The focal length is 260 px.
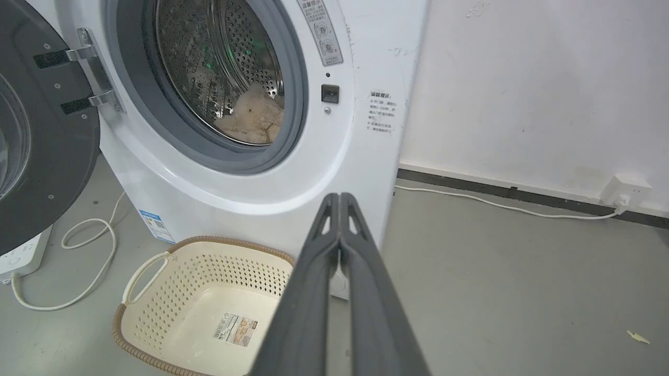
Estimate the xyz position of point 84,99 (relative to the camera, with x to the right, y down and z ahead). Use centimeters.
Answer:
(-41.2, -14.3, 40.9)

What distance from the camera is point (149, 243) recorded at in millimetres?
734

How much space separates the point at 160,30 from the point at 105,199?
741 millimetres

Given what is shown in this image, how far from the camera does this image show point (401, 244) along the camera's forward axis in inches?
28.91

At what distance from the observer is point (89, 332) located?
1.781 feet

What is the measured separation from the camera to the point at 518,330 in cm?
54.7

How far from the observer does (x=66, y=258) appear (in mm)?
692

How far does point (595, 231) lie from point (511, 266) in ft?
1.165

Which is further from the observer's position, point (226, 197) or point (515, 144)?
point (515, 144)

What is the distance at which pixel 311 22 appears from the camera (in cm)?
27.8

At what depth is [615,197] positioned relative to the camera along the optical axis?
0.739m

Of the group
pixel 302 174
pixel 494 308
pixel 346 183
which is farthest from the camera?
pixel 494 308

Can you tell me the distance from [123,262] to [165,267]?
0.957ft

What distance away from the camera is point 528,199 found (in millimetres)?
839

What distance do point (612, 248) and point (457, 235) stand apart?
18.01 inches

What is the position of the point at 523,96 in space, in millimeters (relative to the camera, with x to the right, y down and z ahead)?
(529, -247, 691)

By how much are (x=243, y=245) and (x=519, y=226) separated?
80.6 centimetres

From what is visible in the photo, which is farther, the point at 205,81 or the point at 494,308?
the point at 494,308

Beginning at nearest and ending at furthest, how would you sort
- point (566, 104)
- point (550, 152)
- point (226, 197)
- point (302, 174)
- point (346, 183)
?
point (346, 183), point (302, 174), point (226, 197), point (566, 104), point (550, 152)

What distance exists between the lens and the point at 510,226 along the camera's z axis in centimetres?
78.0

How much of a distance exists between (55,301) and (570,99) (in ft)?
4.678

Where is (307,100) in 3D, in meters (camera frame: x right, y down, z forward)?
(-0.034, -0.114, 0.341)
